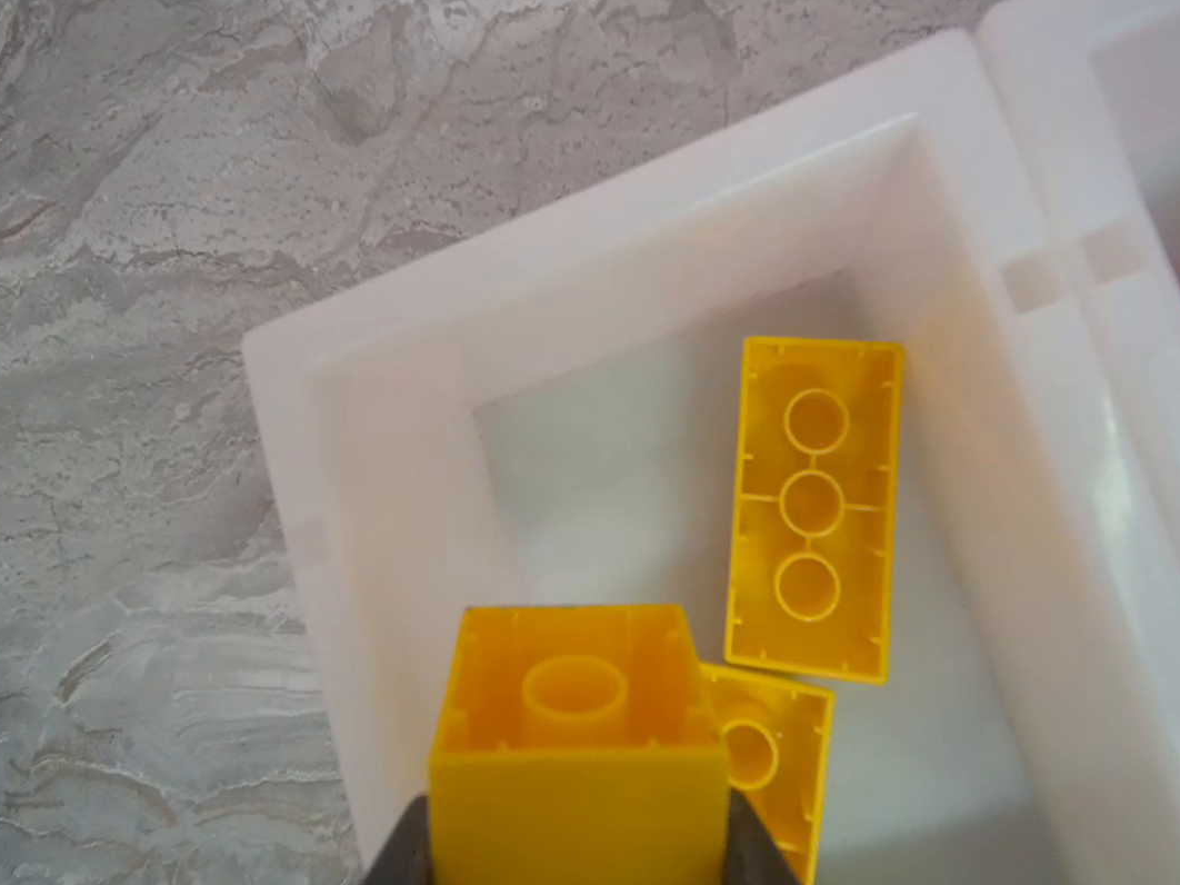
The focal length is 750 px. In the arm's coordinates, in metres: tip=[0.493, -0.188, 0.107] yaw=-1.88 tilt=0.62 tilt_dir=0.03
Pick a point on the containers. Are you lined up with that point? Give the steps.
Containers: at (631, 232)
Where the gripper would land if lowered straight down: (575, 835)
Gap right in the image ≈ 0.006 m
Gap up in the image ≈ 0.076 m
Image right, in the arm's axes = (cos(yaw), sin(yaw)) = (cos(-1.88), sin(-1.88)) = (-0.304, -0.953)
Image up, in the arm's axes = (-sin(yaw), cos(yaw)) = (0.953, -0.304)
Move = gap right × image right + gap up × image up = 0.006 × (-0.304, -0.953) + 0.076 × (0.953, -0.304) = (0.071, -0.029) m
Goal = tip + move = (0.493, -0.188) + (0.071, -0.029) = (0.564, -0.217) m
Length of the move = √(0.071² + (-0.029)²) = 0.077 m
Lined up (within 0.02 m)? 0.077 ≥ 0.02, so no
